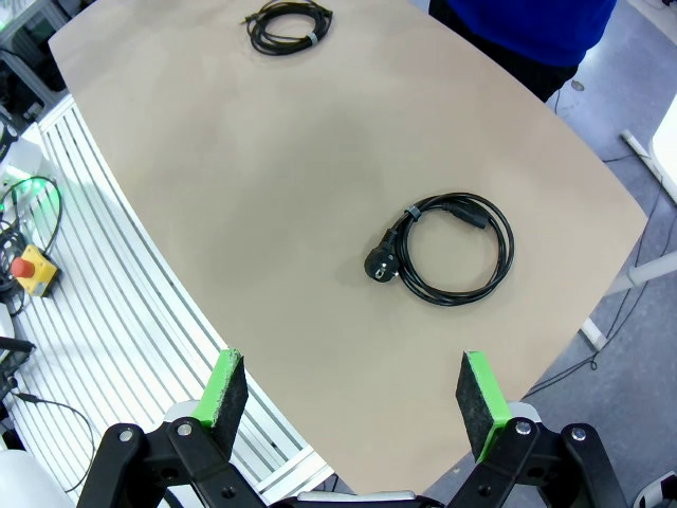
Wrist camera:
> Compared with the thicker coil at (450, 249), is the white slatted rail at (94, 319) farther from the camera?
yes
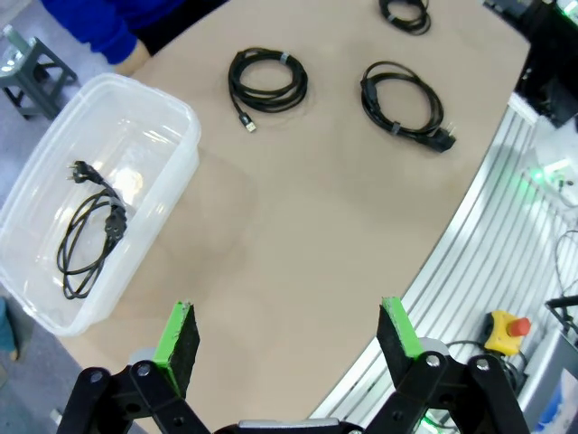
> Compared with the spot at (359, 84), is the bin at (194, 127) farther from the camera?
no
